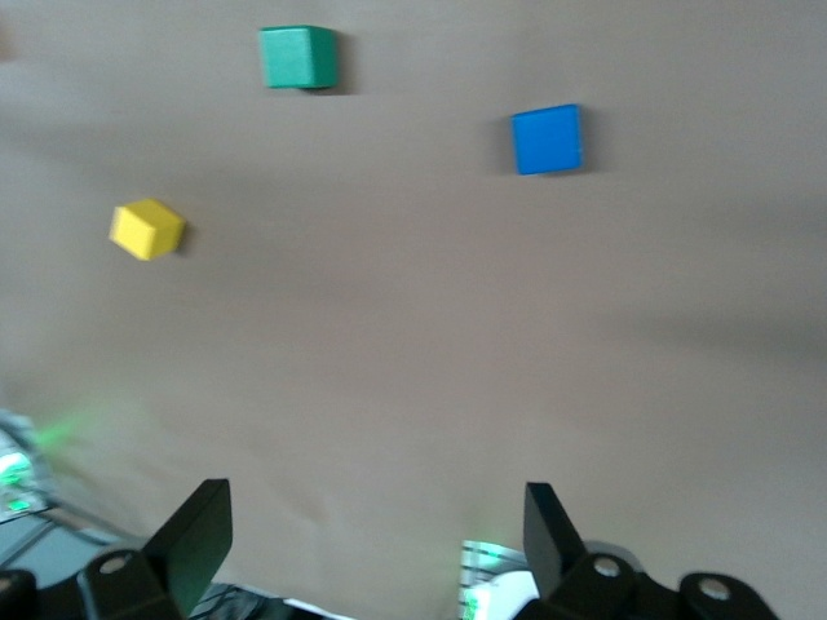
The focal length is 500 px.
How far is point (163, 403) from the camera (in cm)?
77.2
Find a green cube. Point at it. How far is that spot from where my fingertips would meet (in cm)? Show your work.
Where the fingertips would meet: at (383, 494), depth ~ 16.4 cm
Green cube: at (299, 57), depth ~ 43.9 cm
Ahead = object depth - fingertip depth = 43.9 - 16.4 = 27.5 cm
Right of the fingertips ~ -9.3 cm
Down from the fingertips ~ -28.5 cm
Straight-line distance = sqrt(ahead**2 + right**2 + down**2) = sqrt(27.5**2 + (-9.3)**2 + (-28.5)**2) = 40.7 cm
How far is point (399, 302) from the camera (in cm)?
56.5
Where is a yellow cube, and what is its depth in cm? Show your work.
Location: (146, 229)
Opposite edges: (129, 253), (162, 204)
Apparent size = sqrt((162 - 129)**2 + (253 - 204)**2) = 59 px
Real size ~ 7.1 cm
Distance = focal length * real size / apparent size = 500 * 7.1 / 59 = 60.2 cm
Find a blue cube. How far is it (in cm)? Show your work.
Location: (547, 138)
Opposite edges: (512, 144), (582, 136)
Apparent size = sqrt((582 - 512)**2 + (144 - 136)**2) = 70 px
Real size ~ 5.6 cm
Distance = focal length * real size / apparent size = 500 * 5.6 / 70 = 40.0 cm
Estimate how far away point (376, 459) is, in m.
0.675
